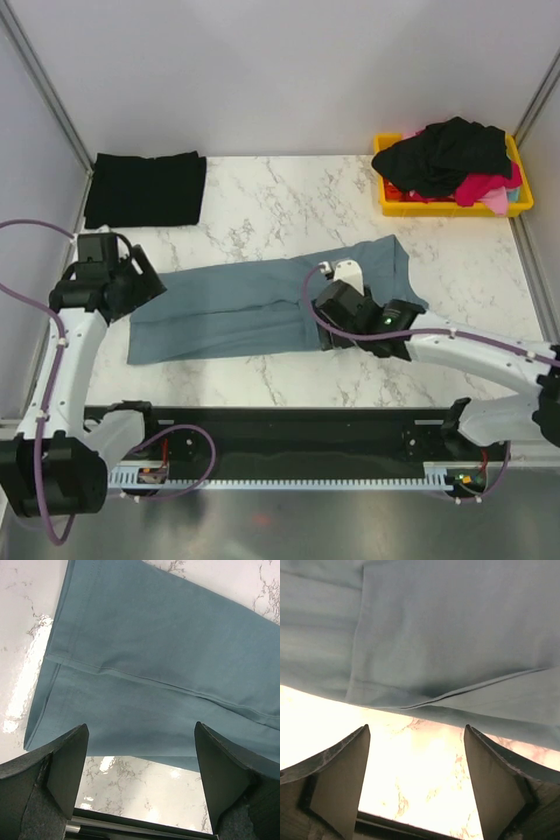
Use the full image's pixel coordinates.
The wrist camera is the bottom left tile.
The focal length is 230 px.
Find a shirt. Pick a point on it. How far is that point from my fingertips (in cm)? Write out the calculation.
Where the fingertips would meet: pixel (140, 729), depth ~ 14.9 cm
Shirt: pixel (174, 659), depth ~ 29.0 cm
Forward = object depth - fingertip depth = 29.0 - 14.9 = 14.1 cm
Right of the fingertips ~ 4.2 cm
Down from the fingertips ~ -7.1 cm
Distance = sqrt(forward**2 + right**2 + down**2) = sqrt(14.1**2 + 4.2**2 + (-7.1)**2) = 16.3 cm
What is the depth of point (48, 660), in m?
0.250
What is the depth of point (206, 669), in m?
0.306
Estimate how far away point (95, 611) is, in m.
0.249
